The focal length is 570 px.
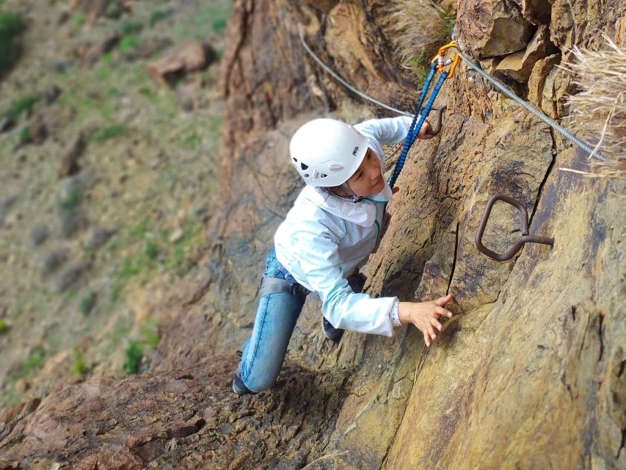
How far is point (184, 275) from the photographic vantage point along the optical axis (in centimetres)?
958

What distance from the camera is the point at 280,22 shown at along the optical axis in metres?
7.73

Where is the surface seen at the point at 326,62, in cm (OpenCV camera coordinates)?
(16, -209, 690)

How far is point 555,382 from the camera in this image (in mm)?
2437

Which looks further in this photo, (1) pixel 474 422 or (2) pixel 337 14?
(2) pixel 337 14

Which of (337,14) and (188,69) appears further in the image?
(188,69)

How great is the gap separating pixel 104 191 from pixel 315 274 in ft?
35.0

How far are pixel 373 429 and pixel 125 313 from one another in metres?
7.40

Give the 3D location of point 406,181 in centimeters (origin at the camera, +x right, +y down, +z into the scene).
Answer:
(73, -42, 445)

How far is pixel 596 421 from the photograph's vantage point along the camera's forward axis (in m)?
2.30

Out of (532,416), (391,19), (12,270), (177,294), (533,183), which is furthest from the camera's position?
(12,270)

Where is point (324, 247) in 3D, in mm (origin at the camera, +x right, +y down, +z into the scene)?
(70, 72, 3404)

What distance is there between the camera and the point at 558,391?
95.2 inches

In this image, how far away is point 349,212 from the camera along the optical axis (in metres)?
3.50

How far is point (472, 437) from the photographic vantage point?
8.73 feet

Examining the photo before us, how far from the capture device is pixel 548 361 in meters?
2.50

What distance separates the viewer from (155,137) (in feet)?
44.3

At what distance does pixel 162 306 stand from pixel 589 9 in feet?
25.0

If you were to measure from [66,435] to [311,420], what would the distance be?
1714 mm

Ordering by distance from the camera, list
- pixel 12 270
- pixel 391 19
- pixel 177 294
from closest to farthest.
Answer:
1. pixel 391 19
2. pixel 177 294
3. pixel 12 270

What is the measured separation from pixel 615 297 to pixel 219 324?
4.77 metres

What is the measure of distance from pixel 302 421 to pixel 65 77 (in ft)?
50.5

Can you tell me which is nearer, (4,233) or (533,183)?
(533,183)
